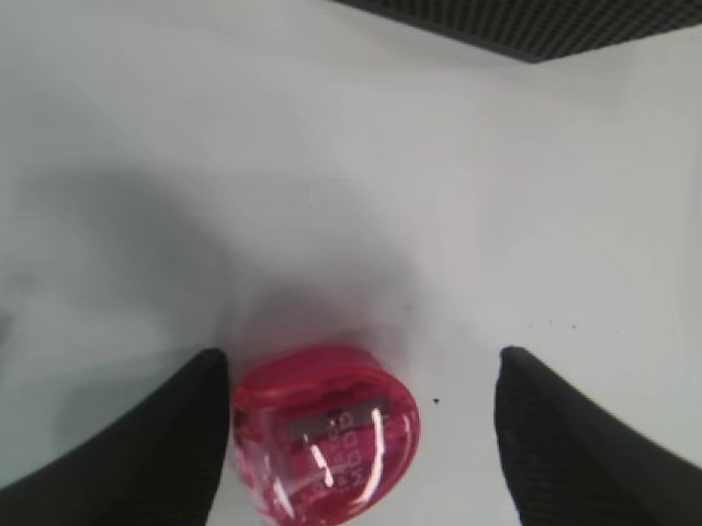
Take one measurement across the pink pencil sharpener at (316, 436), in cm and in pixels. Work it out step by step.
Actual size ≈ 4.1 cm
Edge pixels: (235, 443), (419, 428)
Size in pixels = sqrt((419 - 235)^2 + (443 - 428)^2) = 185 px
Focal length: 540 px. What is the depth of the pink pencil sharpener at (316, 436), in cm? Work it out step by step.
Distance = focal length * actual size / size in pixels = 540 * 4.1 / 185 = 12.0 cm
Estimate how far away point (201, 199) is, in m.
0.11
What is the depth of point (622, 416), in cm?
17.5
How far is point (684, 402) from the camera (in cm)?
18.6
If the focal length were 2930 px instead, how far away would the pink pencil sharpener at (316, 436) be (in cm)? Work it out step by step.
Distance = focal length * actual size / size in pixels = 2930 * 4.1 / 185 = 64.9 cm
